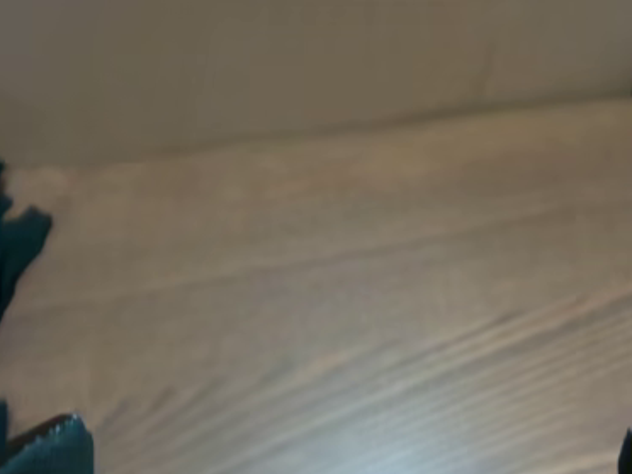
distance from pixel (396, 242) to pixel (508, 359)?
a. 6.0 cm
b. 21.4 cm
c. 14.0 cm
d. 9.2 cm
c
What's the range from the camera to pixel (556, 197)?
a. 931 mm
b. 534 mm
b
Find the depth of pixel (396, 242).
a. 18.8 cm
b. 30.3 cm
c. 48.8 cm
c
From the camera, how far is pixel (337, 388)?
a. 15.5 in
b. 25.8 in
a
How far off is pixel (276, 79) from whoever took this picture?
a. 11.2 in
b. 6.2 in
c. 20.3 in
c
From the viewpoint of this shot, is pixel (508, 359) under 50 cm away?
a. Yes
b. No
a
